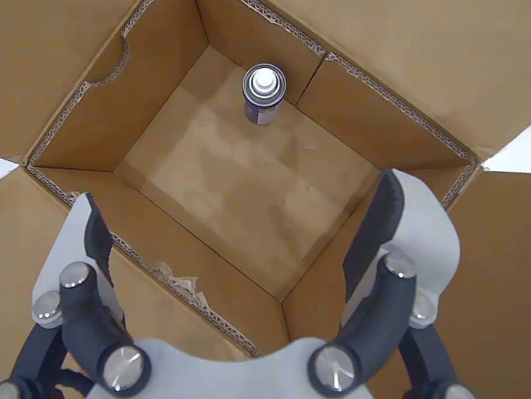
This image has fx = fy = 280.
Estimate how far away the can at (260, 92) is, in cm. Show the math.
Actual size ≈ 4.3 cm
Endpoints: (242, 88), (283, 99)
Size in pixels = √((283 - 242)² + (99 - 88)²) = 42 px
Depth = focal length × actual size / size in pixels = 280 × 4.3 / 42 = 28.7 cm
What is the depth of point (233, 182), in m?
0.377
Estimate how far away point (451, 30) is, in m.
0.186
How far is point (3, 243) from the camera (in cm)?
21.3
